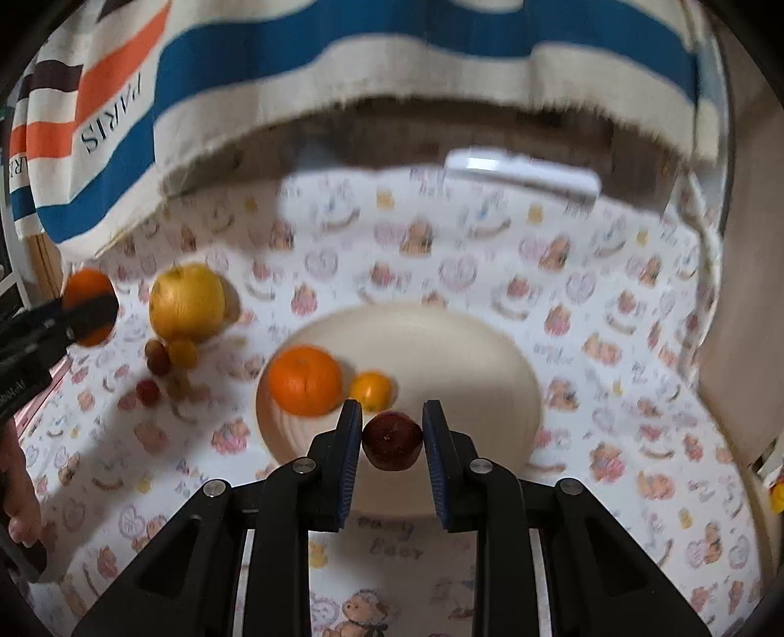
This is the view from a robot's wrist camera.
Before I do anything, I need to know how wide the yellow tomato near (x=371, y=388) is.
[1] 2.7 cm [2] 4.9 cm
1
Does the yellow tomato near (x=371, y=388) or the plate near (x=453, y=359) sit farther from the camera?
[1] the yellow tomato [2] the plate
2
